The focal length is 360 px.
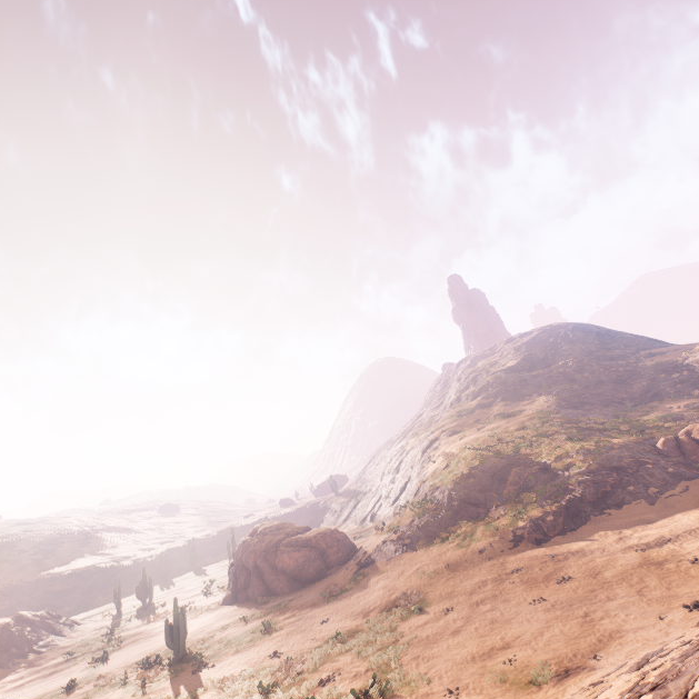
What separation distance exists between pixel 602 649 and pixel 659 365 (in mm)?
47746

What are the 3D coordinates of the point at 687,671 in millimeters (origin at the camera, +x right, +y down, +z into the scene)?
(5331, 5096, 5584)

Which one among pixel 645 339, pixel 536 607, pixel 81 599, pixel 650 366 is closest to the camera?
pixel 536 607

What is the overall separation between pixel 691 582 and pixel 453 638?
8731mm

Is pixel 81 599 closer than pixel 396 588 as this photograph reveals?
No

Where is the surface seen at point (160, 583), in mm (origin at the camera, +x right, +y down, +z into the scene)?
(-27734, 34644, 52536)

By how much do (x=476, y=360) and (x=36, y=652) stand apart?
2896 inches

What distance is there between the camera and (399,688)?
37.7 ft

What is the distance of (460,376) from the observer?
7088 centimetres

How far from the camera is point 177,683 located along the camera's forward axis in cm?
1645

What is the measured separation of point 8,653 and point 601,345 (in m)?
76.4

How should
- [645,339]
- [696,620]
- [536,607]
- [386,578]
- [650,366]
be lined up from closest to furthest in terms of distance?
[696,620] < [536,607] < [386,578] < [650,366] < [645,339]

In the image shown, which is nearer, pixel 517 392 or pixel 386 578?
pixel 386 578

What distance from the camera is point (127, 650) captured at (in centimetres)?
2400

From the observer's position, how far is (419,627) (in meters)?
15.3

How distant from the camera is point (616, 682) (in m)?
7.83

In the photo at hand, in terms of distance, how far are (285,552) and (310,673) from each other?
1479cm

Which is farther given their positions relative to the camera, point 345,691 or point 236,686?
point 236,686

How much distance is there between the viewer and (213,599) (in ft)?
105

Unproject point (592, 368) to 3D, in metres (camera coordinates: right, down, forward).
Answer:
(34.61, 2.83, 50.31)

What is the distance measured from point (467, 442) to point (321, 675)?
2779 cm

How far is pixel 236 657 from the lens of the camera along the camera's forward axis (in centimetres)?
1756

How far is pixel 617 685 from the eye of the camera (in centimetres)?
769
